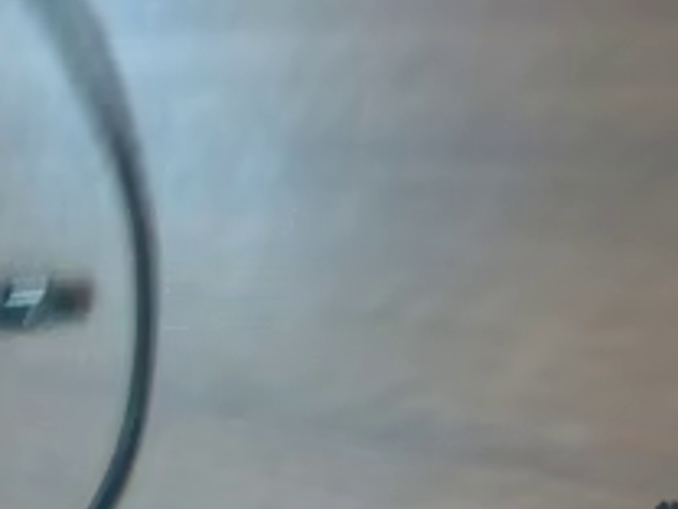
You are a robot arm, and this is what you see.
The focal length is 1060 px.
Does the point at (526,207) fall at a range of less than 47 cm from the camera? yes
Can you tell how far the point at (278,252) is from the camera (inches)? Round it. 9 in
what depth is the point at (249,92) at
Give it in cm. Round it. 24 cm
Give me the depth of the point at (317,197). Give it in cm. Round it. 23 cm
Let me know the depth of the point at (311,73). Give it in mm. 229 mm
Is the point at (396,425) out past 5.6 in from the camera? yes
